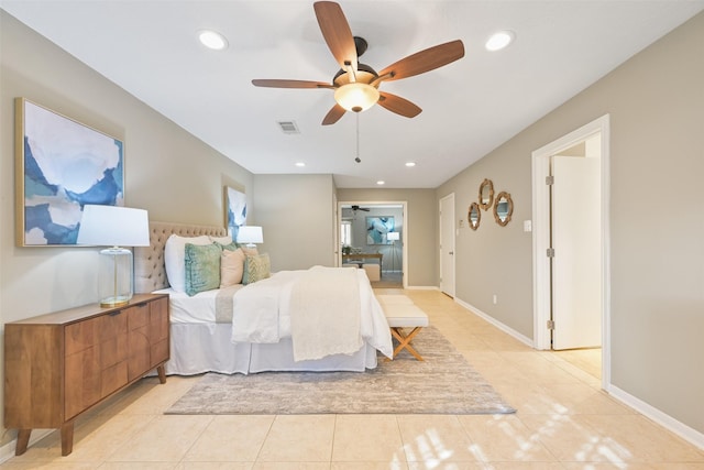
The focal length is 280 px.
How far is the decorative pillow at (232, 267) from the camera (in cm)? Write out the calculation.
Edges: (233, 249), (232, 286)
True size: about 36.0 cm
Size in pixels = sqrt((233 - 232)^2 + (286 - 249)^2) = 37 px
Distance = focal length * true size / size in pixels = 280 * 36.0 / 37 = 272.4 cm
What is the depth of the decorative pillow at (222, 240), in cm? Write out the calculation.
Edges: (211, 240), (232, 240)
True size: about 26.2 cm
Size in pixels = 232 - 211 = 21 px
Distance = focal length * true size / size in pixels = 280 * 26.2 / 21 = 349.3 cm
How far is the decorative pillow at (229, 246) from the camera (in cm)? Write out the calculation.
Edges: (215, 245), (239, 245)
True size: about 25.9 cm
Size in pixels = 239 - 215 = 24 px
Distance = focal length * true size / size in pixels = 280 * 25.9 / 24 = 302.2 cm
